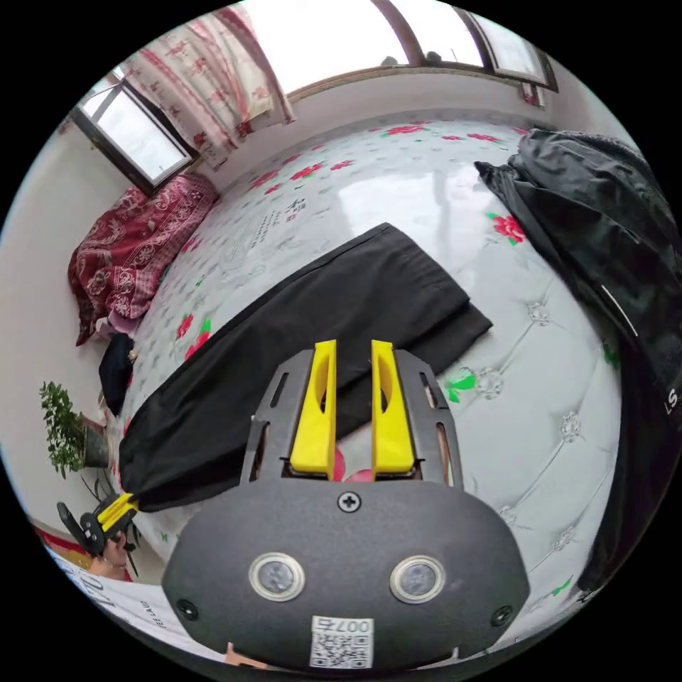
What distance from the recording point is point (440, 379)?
20.3cm

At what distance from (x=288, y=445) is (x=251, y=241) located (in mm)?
617

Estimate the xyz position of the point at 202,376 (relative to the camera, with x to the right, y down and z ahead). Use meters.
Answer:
(-0.271, 0.052, 0.331)

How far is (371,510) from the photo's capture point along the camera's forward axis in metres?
0.042

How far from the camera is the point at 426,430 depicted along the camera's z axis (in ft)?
0.222

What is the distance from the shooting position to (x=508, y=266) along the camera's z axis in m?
0.217

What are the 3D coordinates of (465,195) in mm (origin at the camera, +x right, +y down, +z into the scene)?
(252, -316, 295)

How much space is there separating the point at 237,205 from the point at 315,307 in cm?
93.3

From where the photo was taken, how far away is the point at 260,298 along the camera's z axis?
1.180ft

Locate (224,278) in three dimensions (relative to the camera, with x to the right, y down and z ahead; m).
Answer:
(-0.325, -0.196, 0.474)

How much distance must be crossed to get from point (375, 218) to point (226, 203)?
1.106 meters

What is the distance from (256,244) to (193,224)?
978mm

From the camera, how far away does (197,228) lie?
0.943 metres

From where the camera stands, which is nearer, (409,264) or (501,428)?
(501,428)

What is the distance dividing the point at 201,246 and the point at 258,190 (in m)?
0.389

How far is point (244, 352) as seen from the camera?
31.7 centimetres

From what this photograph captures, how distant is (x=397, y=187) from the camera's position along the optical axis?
1.223ft

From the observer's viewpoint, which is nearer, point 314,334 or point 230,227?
point 314,334

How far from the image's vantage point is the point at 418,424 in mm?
70

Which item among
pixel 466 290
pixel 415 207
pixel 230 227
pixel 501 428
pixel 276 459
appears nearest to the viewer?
pixel 276 459

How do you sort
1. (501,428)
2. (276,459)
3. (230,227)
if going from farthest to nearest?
(230,227)
(501,428)
(276,459)

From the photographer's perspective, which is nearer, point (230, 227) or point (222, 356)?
point (222, 356)

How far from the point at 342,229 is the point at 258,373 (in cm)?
31.6
